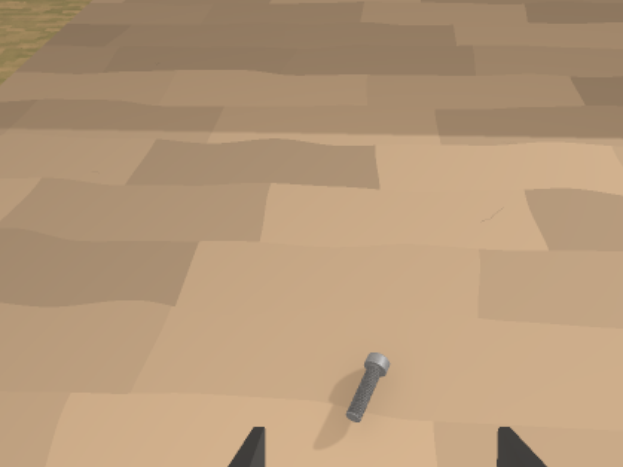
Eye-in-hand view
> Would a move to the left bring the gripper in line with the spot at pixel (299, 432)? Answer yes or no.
yes
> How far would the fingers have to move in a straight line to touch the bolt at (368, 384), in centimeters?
My estimate: 4.7 cm.
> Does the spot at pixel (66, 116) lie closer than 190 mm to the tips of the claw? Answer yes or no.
no
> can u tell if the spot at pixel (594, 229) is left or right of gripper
The answer is right.
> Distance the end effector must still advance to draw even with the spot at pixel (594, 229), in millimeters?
115 mm more.
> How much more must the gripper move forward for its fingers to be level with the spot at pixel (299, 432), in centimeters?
4.1 cm ahead.
